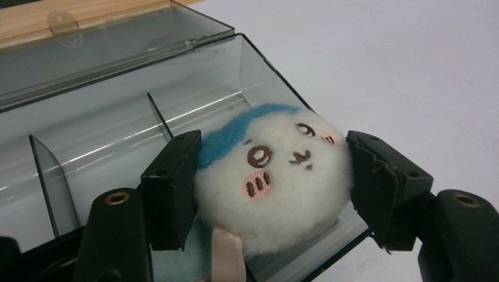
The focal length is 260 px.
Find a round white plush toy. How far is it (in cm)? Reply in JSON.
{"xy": [283, 194], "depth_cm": 7.1}
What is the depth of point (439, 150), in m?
0.17
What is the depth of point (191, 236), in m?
0.08
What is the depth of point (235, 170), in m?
0.07
